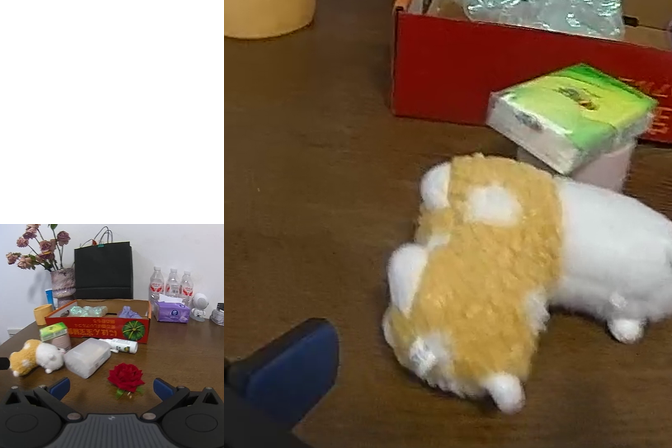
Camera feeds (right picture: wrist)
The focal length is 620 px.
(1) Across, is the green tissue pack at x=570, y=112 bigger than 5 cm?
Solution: yes
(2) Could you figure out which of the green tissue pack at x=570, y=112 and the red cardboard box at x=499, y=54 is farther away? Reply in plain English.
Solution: Depth comparison of the green tissue pack at x=570, y=112 and the red cardboard box at x=499, y=54: the farther is the red cardboard box.
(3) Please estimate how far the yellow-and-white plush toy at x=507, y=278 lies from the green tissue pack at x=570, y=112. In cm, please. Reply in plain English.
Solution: Straight-line distance, the yellow-and-white plush toy at x=507, y=278 to the green tissue pack at x=570, y=112: 8.9 cm.
